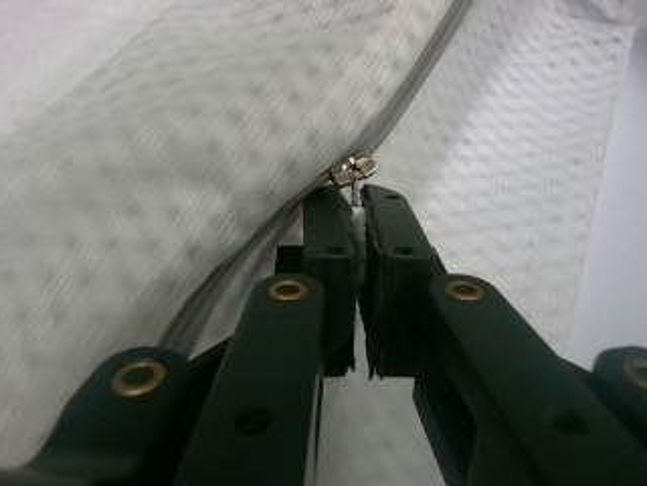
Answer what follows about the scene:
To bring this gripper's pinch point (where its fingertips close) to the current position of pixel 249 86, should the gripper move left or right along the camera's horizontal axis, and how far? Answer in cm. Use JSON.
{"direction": "left", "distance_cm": 2.4}

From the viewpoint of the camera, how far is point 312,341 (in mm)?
63

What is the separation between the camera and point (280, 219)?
0.115 metres

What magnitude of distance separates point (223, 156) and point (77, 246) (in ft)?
0.130

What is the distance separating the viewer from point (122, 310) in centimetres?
10.0

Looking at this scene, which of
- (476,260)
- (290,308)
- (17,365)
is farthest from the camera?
(476,260)

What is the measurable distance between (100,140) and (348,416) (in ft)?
0.308

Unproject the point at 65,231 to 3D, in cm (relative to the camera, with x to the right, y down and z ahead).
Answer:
(-6.1, -0.3, 10.3)

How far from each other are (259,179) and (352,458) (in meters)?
0.073

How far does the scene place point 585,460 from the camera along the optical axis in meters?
0.045

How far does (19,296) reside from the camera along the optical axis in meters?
0.100

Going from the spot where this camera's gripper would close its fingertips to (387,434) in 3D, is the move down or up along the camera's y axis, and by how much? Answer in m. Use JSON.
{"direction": "down", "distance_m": 0.054}

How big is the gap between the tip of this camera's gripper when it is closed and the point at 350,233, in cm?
1.7

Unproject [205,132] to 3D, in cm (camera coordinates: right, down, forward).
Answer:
(-2.9, -2.7, 10.6)

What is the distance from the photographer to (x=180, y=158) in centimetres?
10.5

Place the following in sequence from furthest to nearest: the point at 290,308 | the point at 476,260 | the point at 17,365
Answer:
the point at 476,260, the point at 17,365, the point at 290,308

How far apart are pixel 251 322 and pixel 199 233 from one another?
0.043 metres

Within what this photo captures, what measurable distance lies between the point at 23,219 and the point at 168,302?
0.135 feet

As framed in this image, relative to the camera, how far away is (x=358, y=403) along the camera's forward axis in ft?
0.372

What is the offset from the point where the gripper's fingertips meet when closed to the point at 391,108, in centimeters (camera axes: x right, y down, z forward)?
(1.5, -3.5, 2.2)

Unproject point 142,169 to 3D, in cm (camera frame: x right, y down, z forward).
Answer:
(-4.3, -1.8, 10.5)

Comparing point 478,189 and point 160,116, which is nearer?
point 160,116

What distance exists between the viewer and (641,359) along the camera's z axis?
0.061 metres

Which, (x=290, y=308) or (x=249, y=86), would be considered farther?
(x=249, y=86)

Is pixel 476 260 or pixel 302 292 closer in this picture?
pixel 302 292

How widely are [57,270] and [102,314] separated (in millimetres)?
15

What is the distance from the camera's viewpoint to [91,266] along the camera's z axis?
10.1cm
